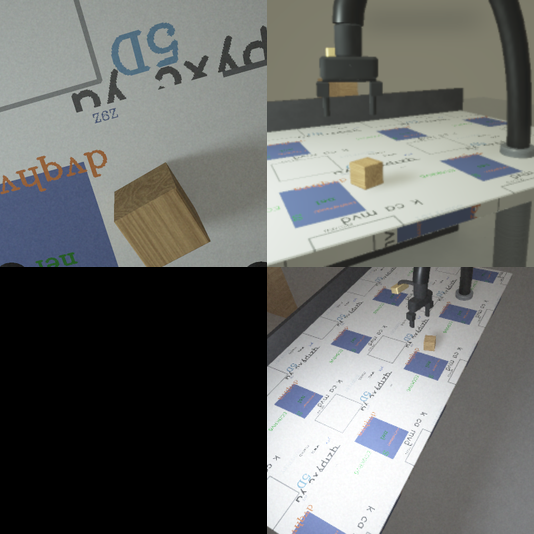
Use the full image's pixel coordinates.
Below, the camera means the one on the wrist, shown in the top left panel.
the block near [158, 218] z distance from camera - 9 inches
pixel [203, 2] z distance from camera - 9 inches
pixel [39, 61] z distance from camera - 9 inches
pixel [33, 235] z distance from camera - 11 inches
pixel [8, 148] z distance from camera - 10 inches
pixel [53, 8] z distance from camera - 9 inches
